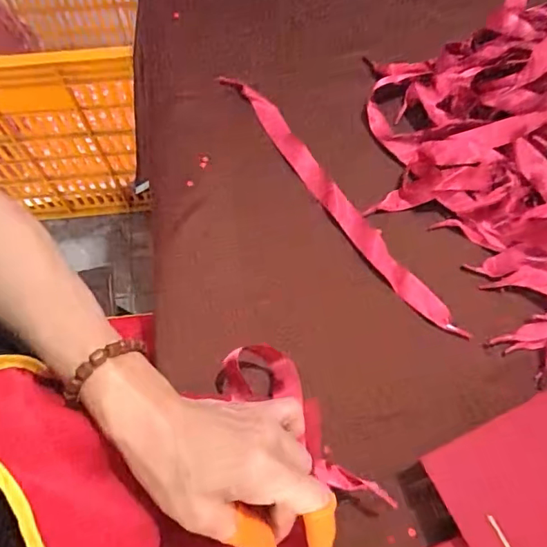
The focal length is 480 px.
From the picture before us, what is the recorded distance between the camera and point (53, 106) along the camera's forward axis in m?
0.717

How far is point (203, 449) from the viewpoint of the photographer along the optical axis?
0.252 m

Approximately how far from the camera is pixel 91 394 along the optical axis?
0.852 feet

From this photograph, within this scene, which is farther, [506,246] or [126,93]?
[126,93]

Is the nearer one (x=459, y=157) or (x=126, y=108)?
(x=459, y=157)

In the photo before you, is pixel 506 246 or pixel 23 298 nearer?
pixel 23 298

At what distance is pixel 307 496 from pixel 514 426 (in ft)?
0.556

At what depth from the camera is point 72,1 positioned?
1058 mm

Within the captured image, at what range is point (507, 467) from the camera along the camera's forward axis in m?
0.319

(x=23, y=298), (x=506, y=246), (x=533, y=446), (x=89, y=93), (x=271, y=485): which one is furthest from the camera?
(x=89, y=93)

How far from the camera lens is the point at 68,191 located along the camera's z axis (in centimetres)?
95.1

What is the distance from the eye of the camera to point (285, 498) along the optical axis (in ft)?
0.807

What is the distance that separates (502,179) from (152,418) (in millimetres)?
336

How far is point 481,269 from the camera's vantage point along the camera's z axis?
0.395m

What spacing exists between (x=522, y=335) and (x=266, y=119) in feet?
0.936

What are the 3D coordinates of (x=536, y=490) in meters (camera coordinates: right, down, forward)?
(0.171, 0.141, 0.314)

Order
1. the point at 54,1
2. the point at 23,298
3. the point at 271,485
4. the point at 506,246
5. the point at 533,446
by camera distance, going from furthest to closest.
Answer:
the point at 54,1
the point at 506,246
the point at 533,446
the point at 23,298
the point at 271,485

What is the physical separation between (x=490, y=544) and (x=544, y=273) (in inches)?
7.91

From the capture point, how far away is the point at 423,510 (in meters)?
0.333

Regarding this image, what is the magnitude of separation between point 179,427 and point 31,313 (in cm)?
11.2

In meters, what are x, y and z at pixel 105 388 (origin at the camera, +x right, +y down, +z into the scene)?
(-0.091, 0.062, 0.260)

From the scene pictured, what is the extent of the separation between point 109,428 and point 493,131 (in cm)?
36.3

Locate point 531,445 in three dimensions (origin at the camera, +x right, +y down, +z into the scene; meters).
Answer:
(0.175, 0.117, 0.327)
